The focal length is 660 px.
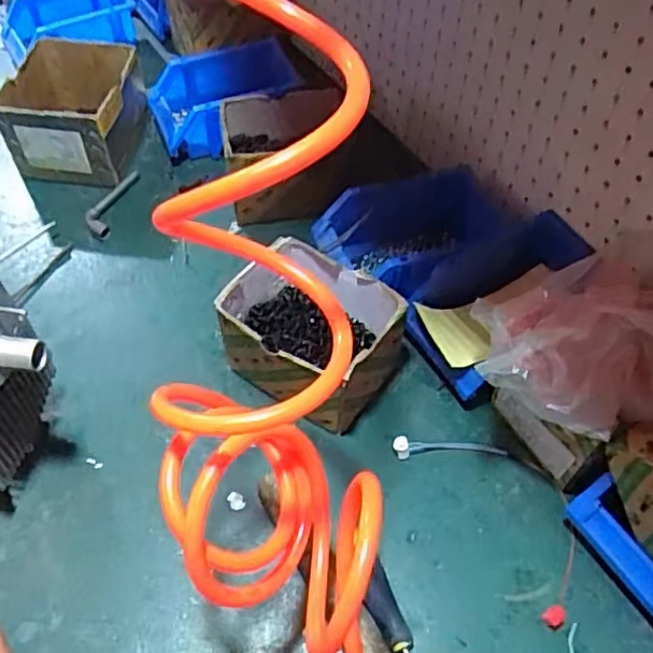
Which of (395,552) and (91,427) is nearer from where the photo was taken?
(395,552)

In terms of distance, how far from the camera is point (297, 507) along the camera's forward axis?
0.421 metres

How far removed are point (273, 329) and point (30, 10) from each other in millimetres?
672

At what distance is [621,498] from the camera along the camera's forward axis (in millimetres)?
512

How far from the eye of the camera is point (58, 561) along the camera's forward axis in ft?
1.774

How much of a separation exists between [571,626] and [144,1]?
0.984 m

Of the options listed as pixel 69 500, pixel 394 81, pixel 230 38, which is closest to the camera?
pixel 69 500

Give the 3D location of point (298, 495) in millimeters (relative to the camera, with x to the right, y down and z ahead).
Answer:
(-18, 110, 428)

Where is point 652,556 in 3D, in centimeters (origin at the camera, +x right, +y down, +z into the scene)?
(24.5, 17.3, 49.7)

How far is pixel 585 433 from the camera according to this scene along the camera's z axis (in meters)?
0.500

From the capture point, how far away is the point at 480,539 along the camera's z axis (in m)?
0.557

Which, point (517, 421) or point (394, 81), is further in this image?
point (394, 81)

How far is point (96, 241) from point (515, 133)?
47.5cm

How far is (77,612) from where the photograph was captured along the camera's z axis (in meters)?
0.515

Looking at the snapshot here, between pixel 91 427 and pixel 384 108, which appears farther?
pixel 384 108

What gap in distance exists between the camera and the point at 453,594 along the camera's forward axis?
0.530 meters

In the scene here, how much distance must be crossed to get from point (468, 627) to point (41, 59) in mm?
812

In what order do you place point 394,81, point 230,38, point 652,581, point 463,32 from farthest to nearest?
point 230,38 → point 394,81 → point 463,32 → point 652,581

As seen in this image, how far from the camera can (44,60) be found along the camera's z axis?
0.838 meters

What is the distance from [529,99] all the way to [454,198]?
0.125m

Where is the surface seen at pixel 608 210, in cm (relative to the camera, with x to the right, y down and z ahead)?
(26.1, -10.8, 61.5)

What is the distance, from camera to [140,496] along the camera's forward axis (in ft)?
1.865

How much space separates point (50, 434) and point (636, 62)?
1.951 feet
